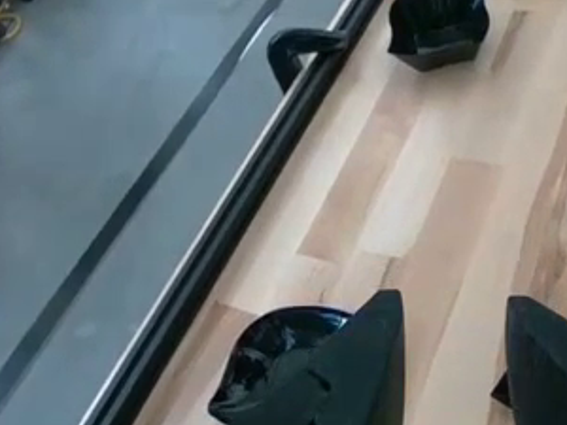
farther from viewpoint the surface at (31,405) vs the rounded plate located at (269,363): surface at (31,405)
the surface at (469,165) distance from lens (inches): 17.9
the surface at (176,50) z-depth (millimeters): 2359
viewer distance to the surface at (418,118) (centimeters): 50.6
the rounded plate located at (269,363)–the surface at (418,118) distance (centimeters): 23.8
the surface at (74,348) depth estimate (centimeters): 167.0
